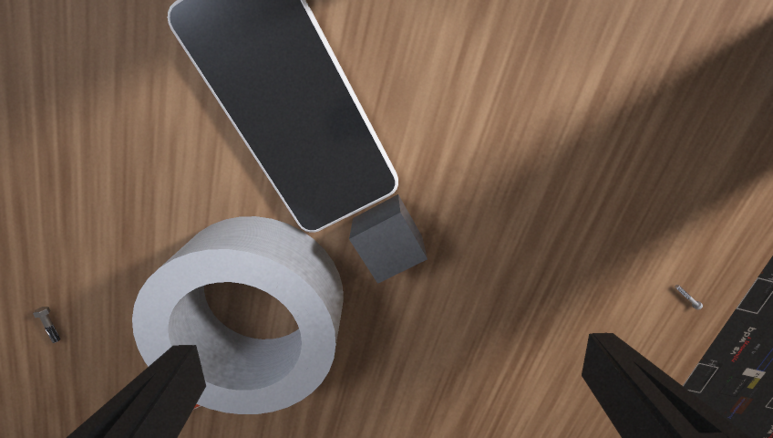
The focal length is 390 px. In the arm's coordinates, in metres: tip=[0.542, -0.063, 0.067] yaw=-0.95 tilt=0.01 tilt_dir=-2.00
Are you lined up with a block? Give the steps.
Block: pixel (387, 239)
Spot straight below the gripper: (386, 177)
Error right in the image ~ 0.000 m
Error up in the image ~ -0.029 m
Image right, in the arm's axes = (cos(yaw), sin(yaw)) = (cos(-0.95), sin(-0.95)) = (0.582, -0.813)
Image up, in the arm's axes = (-sin(yaw), cos(yaw)) = (0.813, 0.582)
Move = error right * image right + error up * image up = 0.000 * (0.582, -0.813) + (-0.029) * (0.813, 0.582) = (-0.024, -0.017) m
Goal = tip + move = (0.542, -0.063) + (-0.024, -0.017) = (0.518, -0.080) m
Length of the move = sqrt((-0.024)**2 + (-0.017)**2) = 0.029 m
Lined up (within 0.02 m)? 0.029 >= 0.02, so no
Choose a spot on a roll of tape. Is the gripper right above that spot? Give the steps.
Roll of tape: pixel (228, 352)
Spot straight below the gripper: (386, 177)
Error right in the image ~ -0.109 m
Error up in the image ~ -0.115 m
Image right, in the arm's axes = (cos(yaw), sin(yaw)) = (cos(-0.95), sin(-0.95)) = (0.582, -0.813)
Image up, in the arm's axes = (-sin(yaw), cos(yaw)) = (0.813, 0.582)
Move = error right * image right + error up * image up = -0.109 * (0.582, -0.813) + (-0.115) * (0.813, 0.582) = (-0.157, 0.022) m
Goal = tip + move = (0.542, -0.063) + (-0.157, 0.022) = (0.385, -0.041) m
Length of the move = sqrt((-0.157)**2 + 0.022**2) = 0.159 m
Lined up (within 0.02 m)? 0.159 >= 0.02, so no
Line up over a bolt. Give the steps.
Bolt: pixel (695, 303)
Spot straight below the gripper: (386, 177)
Error right in the image ~ 0.212 m
Error up in the image ~ -0.099 m
Image right, in the arm's axes = (cos(yaw), sin(yaw)) = (cos(-0.95), sin(-0.95)) = (0.582, -0.813)
Image up, in the arm's axes = (-sin(yaw), cos(yaw)) = (0.813, 0.582)
Move = error right * image right + error up * image up = 0.212 * (0.582, -0.813) + (-0.099) * (0.813, 0.582) = (0.043, -0.230) m
Goal = tip + move = (0.542, -0.063) + (0.043, -0.230) = (0.585, -0.293) m
Length of the move = sqrt(0.043**2 + (-0.230)**2) = 0.234 m
Already lined up (within 0.02 m)? 0.234 >= 0.02, so no
